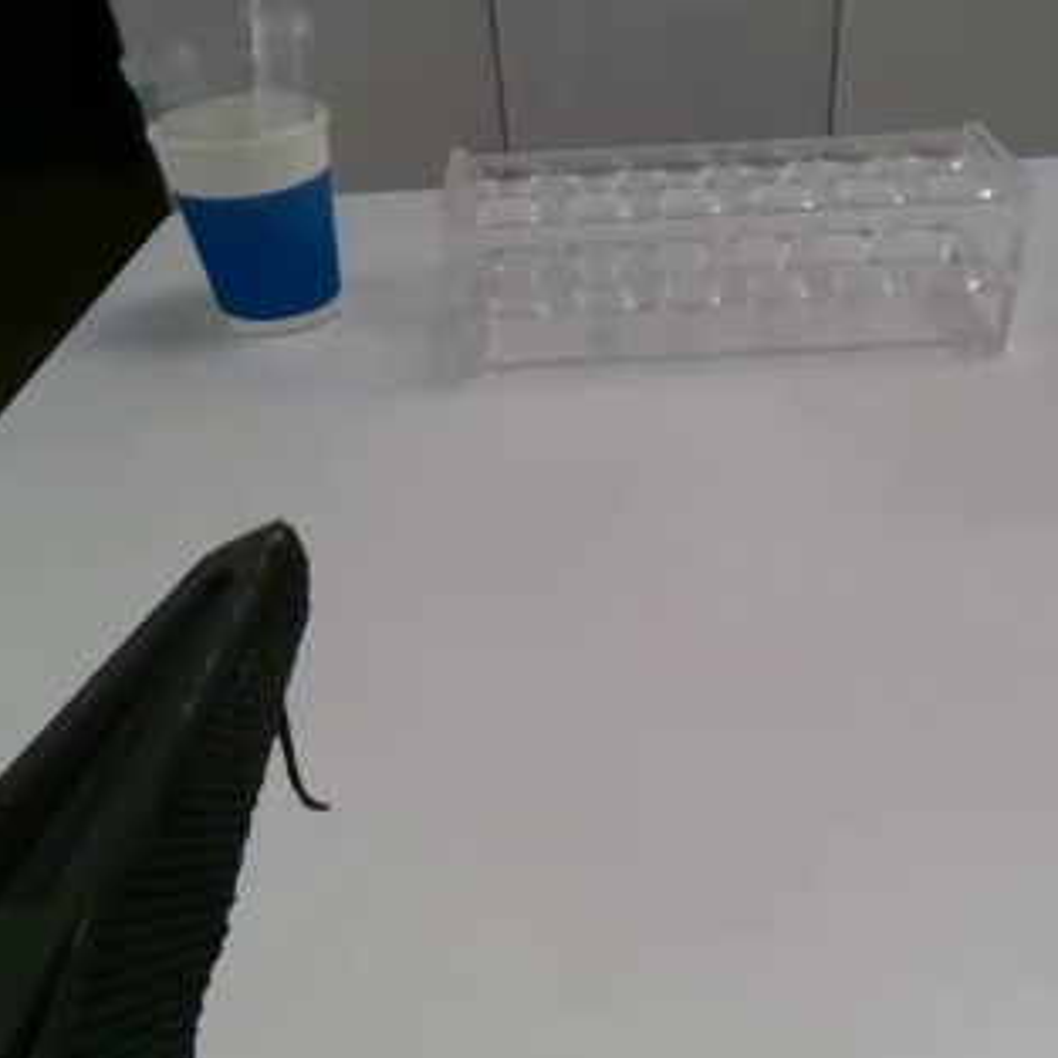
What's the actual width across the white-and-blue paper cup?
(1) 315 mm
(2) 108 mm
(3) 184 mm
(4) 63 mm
4
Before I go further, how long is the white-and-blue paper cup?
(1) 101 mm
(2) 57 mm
1
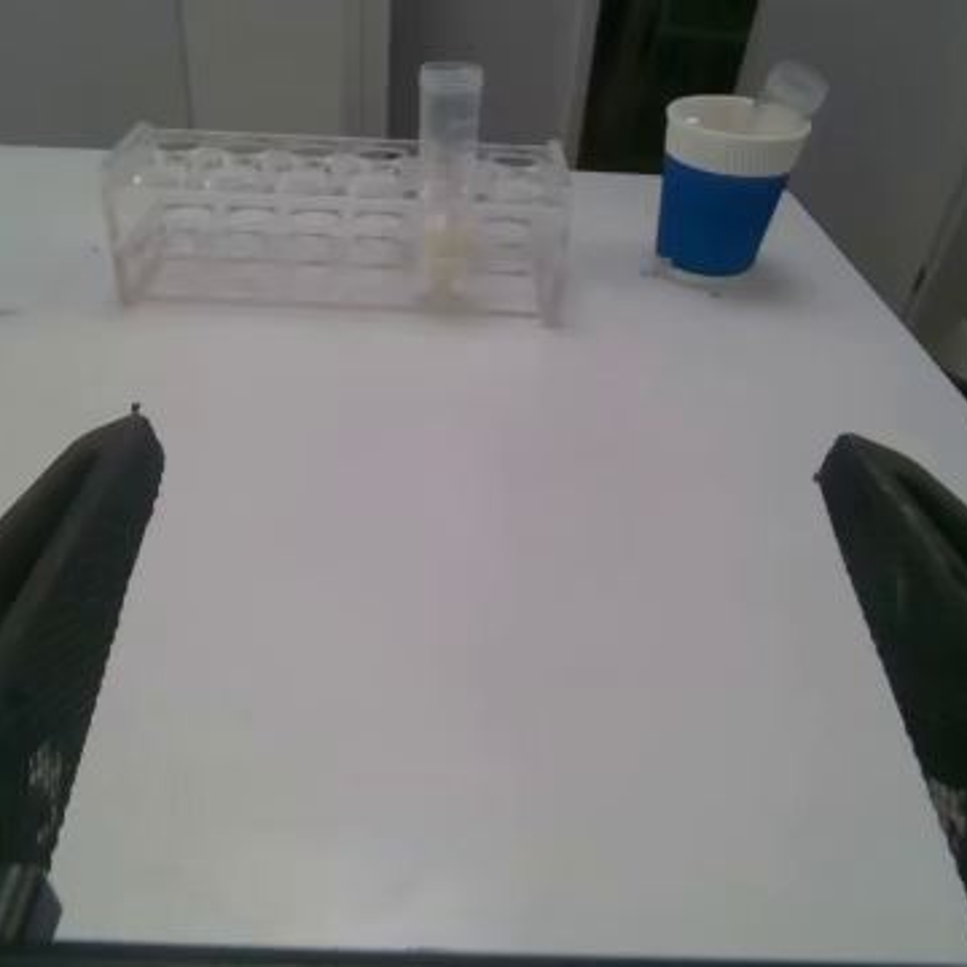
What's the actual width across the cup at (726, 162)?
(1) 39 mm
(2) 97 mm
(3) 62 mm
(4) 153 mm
3
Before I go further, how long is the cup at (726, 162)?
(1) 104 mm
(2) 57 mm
1
